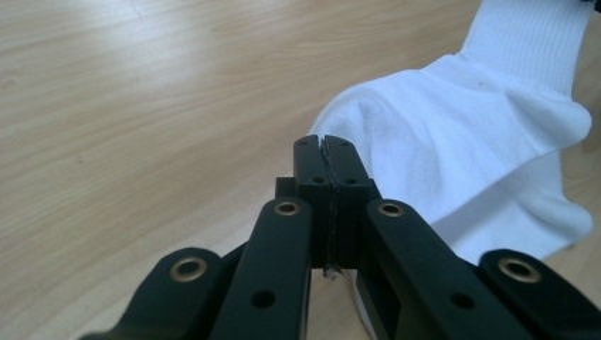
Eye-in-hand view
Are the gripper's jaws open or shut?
The jaws are shut, with their tips pressed together.
Depth estimate for the spot at column 233, row 109, please.
9.2 inches
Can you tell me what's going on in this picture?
A black gripper points toward a crumpled white fabric item with a ribbed cuff, which looks like a sock, over a light wood-grain surface.
Please report the distance between the lens and the spot at column 209, row 167.
8.0 inches
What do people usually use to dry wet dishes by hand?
A dish towel
The held sock at pixel column 454, row 133 — depth?
6.9 inches
I wonder if the spot at column 182, row 259 is further away from the camera than the spot at column 584, row 63. Write 1 for yes and 0 for no.
0
